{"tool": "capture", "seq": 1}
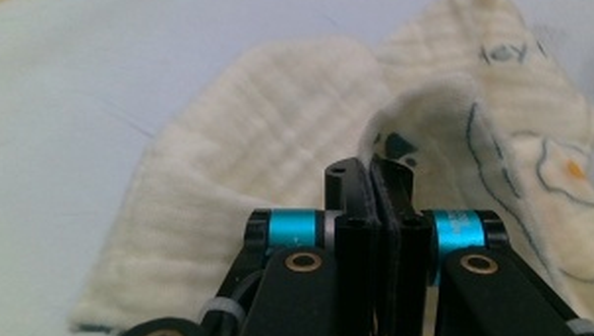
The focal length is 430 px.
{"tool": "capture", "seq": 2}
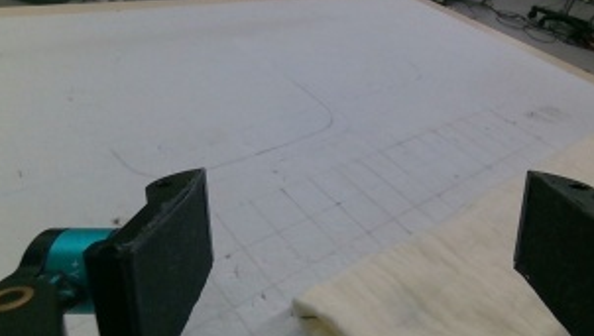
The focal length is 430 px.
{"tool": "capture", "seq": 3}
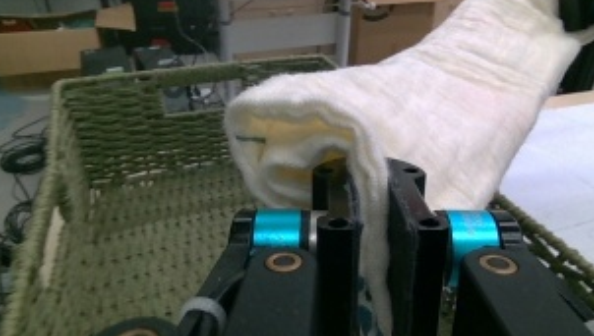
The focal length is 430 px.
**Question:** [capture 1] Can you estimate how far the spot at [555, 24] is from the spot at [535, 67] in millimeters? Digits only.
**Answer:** 131

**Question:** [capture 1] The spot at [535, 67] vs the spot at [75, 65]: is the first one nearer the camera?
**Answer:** Yes

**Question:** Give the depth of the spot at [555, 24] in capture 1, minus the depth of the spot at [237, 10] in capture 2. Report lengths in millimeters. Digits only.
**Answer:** -173

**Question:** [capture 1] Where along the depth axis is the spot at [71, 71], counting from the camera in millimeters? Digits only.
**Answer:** 237

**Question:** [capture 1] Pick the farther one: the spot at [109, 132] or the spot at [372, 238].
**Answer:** spot at [109, 132]

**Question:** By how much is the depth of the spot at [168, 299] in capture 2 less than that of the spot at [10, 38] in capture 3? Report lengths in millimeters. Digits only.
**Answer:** 2072

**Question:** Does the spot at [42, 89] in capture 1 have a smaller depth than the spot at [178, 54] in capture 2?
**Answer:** Yes

